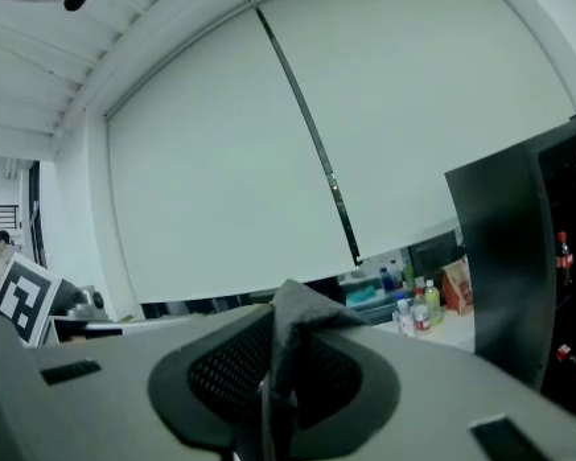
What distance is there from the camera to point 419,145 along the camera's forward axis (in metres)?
0.75

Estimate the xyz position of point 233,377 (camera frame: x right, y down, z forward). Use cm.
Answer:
(-2.2, 6.1, 7.2)

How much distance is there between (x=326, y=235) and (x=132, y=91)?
1964 millimetres

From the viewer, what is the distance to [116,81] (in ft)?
3.54

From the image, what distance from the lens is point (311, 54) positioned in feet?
2.69

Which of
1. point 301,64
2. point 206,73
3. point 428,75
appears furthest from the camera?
point 206,73

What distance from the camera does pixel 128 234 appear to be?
1333 mm

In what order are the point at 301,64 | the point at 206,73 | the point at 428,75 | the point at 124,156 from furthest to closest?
1. the point at 124,156
2. the point at 206,73
3. the point at 301,64
4. the point at 428,75

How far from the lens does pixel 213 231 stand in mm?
1079

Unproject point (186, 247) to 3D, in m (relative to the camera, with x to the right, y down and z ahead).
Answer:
(-0.620, 0.115, 1.150)

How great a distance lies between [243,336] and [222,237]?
104.6 cm

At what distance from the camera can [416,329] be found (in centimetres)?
75.4

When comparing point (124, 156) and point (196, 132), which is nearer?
point (196, 132)

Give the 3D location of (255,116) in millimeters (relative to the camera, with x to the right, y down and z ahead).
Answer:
(-167, -596, 940)

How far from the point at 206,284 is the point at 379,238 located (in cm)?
97.6

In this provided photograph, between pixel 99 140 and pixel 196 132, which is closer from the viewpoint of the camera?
pixel 196 132

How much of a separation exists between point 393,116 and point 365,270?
99.5 centimetres

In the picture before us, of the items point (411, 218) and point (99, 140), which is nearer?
point (411, 218)

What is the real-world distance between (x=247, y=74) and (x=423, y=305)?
1470 mm

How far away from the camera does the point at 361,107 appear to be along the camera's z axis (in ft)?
2.62

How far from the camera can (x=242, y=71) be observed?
931 millimetres

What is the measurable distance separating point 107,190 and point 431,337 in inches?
94.37

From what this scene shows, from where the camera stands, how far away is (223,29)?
0.93 meters
